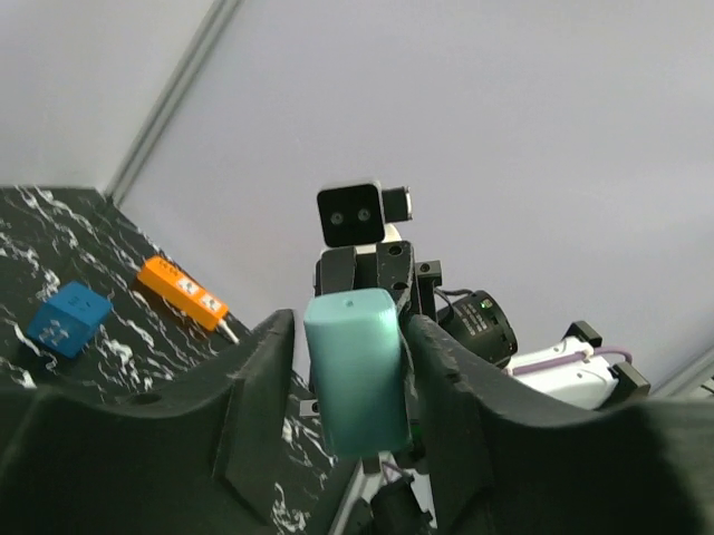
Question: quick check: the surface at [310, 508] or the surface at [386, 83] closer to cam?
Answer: the surface at [310, 508]

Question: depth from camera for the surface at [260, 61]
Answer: approx. 79.9 centimeters

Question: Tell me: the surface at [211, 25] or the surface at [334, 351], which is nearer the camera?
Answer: the surface at [334, 351]

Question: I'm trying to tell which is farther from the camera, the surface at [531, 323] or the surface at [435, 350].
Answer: the surface at [531, 323]

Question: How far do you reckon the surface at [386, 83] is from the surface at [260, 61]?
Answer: approx. 24.1 centimeters

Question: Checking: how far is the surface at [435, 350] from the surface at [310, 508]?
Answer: approx. 58.9 centimeters

